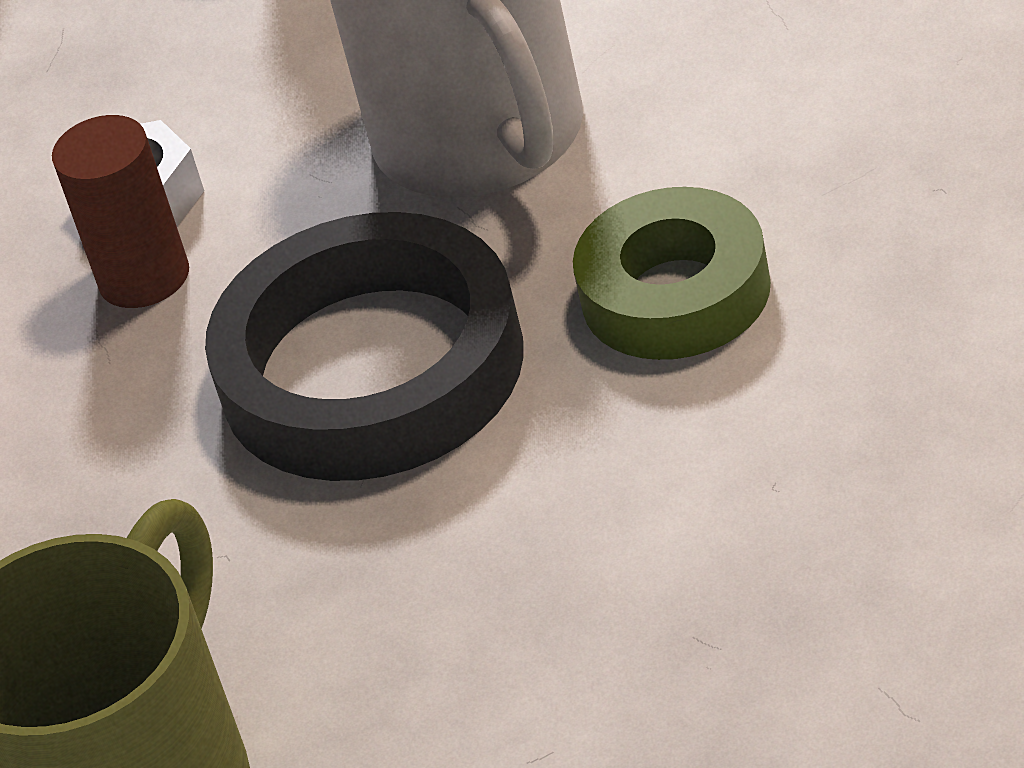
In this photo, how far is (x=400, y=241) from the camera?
1152mm

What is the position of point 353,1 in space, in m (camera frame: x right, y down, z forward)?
(-0.053, -0.129, 1.151)

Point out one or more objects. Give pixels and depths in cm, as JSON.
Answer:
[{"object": "mug", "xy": [107, 645], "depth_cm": 103.6}]

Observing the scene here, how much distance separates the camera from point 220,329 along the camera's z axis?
1136 millimetres

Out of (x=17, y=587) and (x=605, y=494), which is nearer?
(x=17, y=587)

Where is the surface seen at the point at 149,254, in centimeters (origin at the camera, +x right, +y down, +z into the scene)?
(-12.5, -4.5, 117.5)

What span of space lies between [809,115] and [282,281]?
196 millimetres

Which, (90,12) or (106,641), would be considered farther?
(90,12)

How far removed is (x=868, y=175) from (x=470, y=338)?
15.8 cm

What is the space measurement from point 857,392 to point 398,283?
6.70 inches

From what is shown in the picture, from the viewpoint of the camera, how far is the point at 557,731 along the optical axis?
101.8cm

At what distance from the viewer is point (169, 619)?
1.015 metres

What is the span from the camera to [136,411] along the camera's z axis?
1151 millimetres

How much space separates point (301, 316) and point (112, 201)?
75 mm

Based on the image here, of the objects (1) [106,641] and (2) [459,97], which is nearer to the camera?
(1) [106,641]

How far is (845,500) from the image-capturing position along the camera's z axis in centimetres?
106.3

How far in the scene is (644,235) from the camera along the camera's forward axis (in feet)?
3.757

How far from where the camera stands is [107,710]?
3.130 feet
